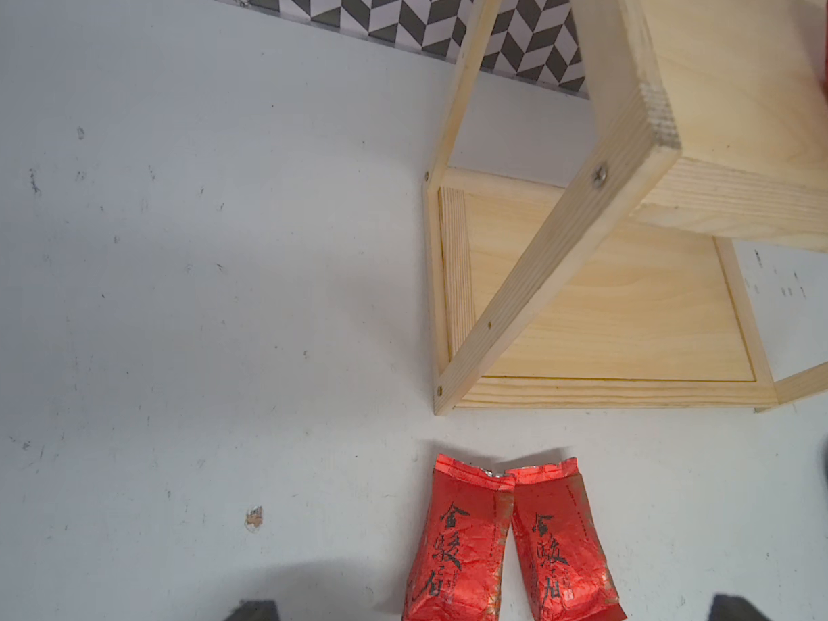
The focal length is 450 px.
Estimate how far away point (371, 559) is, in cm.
27.2
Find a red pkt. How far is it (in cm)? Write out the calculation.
Pixel: (453, 584)
Edge pixels: (419, 548), (502, 559)
Size in pixels = √((502 − 419)² + (559 − 548)²) = 84 px
Real size ≈ 5.0 cm
Distance = focal length × real size ÷ size in pixels = 450 × 5.0 ÷ 84 = 26.8 cm
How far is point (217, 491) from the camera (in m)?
0.26
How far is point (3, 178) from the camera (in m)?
0.28
